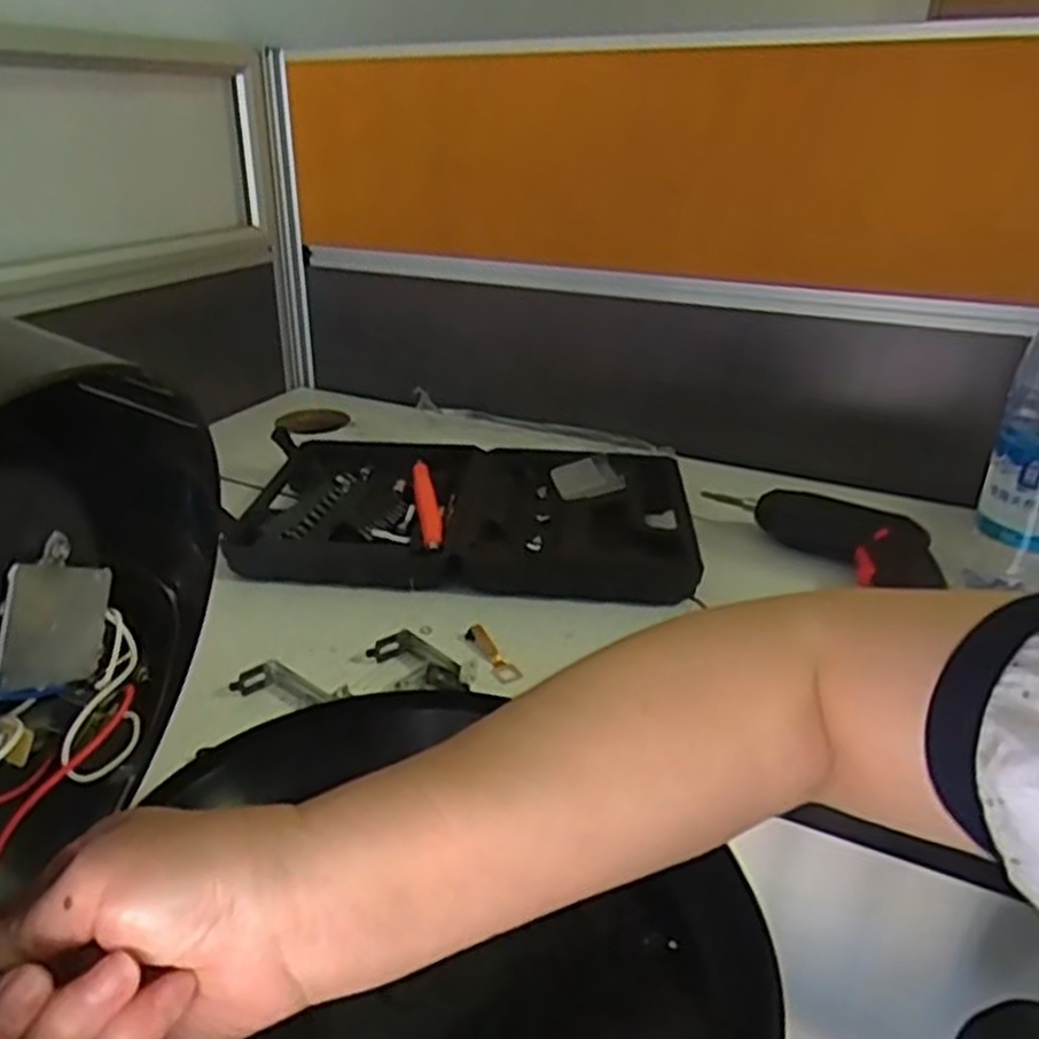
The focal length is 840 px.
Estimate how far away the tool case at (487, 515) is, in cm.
66.9
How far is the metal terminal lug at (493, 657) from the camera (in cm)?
52.0
